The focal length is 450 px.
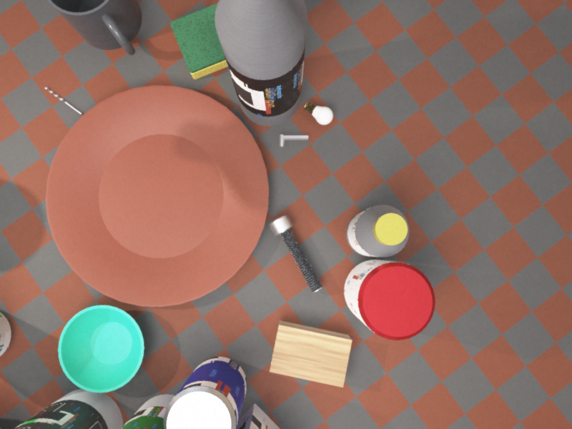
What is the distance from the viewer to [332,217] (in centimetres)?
54.0

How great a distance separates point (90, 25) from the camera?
0.496 metres

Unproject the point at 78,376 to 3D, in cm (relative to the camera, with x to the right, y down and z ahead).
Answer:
(-23.2, 18.1, 50.1)

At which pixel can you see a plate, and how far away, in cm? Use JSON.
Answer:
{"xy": [157, 196], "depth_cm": 53.9}

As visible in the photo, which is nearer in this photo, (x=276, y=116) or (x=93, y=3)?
(x=276, y=116)

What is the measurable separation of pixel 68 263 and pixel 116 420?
18.6 cm

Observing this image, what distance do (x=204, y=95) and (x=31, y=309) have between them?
327 mm

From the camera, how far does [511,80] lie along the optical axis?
0.553 m

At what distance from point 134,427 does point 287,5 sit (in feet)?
1.307

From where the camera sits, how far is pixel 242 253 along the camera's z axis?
1.703 ft

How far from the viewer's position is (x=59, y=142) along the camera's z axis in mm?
548

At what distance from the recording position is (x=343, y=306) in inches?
20.94

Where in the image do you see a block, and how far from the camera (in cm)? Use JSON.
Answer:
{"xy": [311, 354], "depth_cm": 49.6}

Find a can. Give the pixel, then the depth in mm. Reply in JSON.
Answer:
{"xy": [390, 298], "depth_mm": 424}

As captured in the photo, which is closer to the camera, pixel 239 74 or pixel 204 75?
pixel 239 74

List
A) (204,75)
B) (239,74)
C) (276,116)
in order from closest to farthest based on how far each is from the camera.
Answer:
1. (239,74)
2. (276,116)
3. (204,75)

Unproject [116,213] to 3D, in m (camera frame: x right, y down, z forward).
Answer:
(-0.203, -0.001, 0.537)

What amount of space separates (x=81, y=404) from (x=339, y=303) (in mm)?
302

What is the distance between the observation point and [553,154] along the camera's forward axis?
546mm

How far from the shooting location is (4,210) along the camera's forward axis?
1.777 feet
